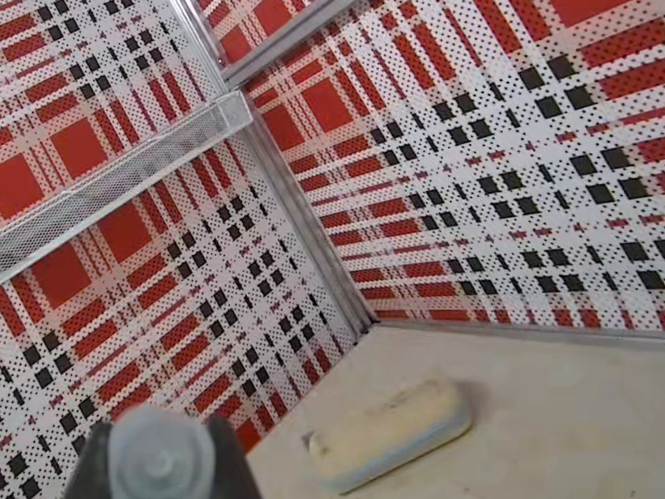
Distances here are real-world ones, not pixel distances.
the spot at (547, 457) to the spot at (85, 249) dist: 23 inches
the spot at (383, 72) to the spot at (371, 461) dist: 17 inches
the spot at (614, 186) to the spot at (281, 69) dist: 17 inches
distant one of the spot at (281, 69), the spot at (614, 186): the spot at (281, 69)
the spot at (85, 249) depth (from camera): 30 inches
